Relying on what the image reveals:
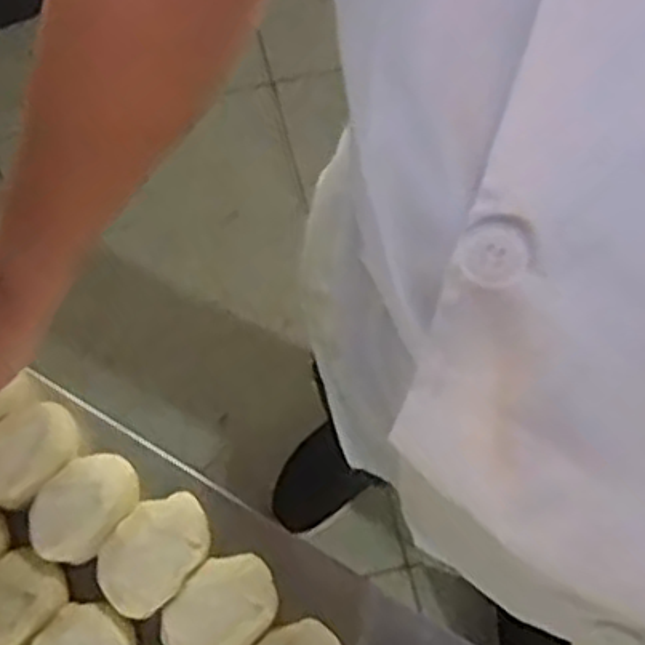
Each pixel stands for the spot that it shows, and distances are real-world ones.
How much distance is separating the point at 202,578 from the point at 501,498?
271 mm

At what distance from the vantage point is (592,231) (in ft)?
0.864

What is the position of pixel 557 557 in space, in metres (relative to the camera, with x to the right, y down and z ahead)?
(0.076, 0.076, 0.317)

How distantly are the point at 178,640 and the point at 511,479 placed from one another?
28.2 centimetres

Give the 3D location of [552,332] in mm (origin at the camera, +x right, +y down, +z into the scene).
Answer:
(66, 3, 279)

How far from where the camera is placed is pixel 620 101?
9.42 inches

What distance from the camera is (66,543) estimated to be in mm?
529

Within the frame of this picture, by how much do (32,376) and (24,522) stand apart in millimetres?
87

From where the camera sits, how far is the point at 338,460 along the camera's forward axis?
1406 mm

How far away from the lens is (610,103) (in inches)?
9.47

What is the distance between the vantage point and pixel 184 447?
137.9cm

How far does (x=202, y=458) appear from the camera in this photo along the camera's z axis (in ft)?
4.539

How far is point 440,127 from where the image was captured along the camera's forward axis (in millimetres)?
270

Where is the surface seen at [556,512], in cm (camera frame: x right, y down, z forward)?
(7.2, 5.9, 30.4)

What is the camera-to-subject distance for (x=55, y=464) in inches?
21.41

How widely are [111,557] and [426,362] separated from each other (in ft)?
0.998
